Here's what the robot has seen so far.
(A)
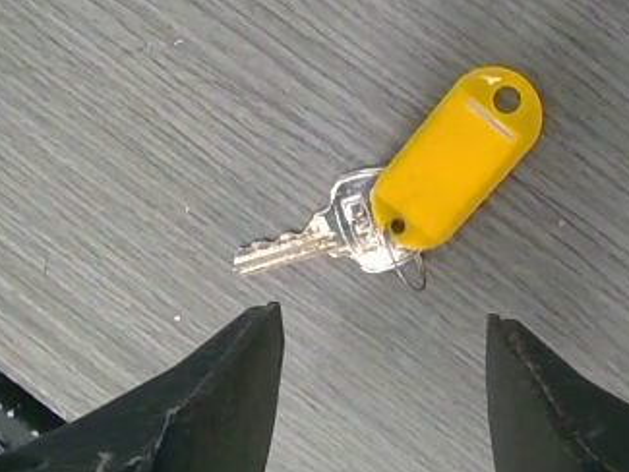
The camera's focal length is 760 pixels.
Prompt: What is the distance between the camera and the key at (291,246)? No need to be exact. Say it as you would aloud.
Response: eight inches

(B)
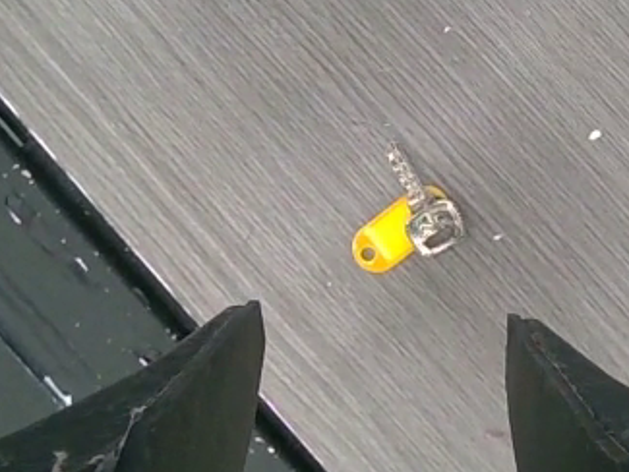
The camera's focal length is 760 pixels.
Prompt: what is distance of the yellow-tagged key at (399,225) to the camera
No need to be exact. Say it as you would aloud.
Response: thirteen inches

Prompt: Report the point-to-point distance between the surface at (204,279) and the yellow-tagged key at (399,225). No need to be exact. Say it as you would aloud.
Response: four inches

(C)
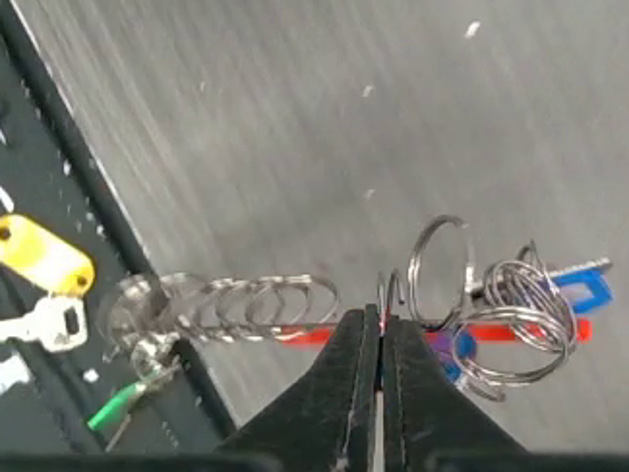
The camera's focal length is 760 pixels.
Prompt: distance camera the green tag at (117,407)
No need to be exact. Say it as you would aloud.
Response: fourteen inches

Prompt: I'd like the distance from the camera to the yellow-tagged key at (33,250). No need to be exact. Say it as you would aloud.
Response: fourteen inches

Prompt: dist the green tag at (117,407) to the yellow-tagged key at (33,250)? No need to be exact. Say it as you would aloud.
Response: three inches

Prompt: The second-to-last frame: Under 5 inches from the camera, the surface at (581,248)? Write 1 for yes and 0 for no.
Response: 0

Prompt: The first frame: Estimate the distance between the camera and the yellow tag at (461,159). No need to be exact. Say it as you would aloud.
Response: seven inches

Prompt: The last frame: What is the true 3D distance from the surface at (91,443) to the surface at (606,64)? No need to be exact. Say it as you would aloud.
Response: twelve inches

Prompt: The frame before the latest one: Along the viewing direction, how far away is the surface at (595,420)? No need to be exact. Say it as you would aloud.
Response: three inches

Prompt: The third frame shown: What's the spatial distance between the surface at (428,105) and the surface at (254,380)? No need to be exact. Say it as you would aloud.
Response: six inches

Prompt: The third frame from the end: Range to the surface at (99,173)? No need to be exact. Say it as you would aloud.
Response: eight inches

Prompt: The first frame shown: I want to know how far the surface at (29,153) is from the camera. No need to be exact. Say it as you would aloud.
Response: eight inches

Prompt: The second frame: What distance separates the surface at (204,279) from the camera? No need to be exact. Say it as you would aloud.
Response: fourteen inches

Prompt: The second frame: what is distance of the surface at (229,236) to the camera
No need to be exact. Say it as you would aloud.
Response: fourteen inches

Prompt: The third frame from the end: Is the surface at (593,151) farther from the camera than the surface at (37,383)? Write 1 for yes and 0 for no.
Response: 0

